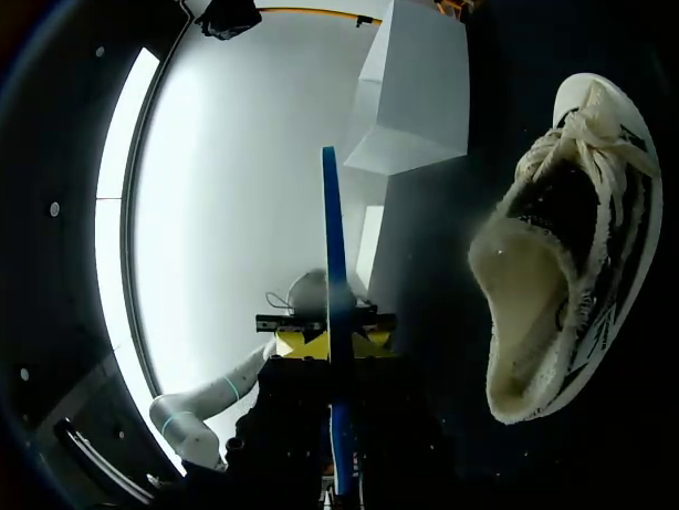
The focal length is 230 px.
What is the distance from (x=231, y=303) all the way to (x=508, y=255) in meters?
1.635

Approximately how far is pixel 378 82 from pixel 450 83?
37.1 centimetres

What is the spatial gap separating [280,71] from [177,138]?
2.760 feet

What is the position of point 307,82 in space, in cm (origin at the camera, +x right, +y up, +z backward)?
(-21.1, 113.0, -122.1)

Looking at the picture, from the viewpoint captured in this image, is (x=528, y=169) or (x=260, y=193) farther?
(x=260, y=193)

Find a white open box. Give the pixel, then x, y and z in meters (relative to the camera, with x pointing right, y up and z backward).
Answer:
(419, 90), at (0.110, 0.226, -0.249)

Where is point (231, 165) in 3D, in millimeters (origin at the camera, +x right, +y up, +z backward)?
(-688, 567, -1301)

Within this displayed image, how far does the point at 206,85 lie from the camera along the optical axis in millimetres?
1123

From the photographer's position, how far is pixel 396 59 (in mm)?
234

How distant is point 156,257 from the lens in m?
1.317

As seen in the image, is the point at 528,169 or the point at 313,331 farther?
the point at 313,331

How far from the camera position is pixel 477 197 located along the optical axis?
255 mm

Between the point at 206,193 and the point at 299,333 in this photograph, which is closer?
the point at 299,333

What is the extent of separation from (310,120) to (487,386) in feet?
5.049

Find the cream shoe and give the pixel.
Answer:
(563, 242)

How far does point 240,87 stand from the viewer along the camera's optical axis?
3.865 ft

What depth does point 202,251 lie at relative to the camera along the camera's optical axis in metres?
1.368

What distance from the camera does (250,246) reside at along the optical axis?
142.2 centimetres

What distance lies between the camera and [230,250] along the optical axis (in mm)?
1403
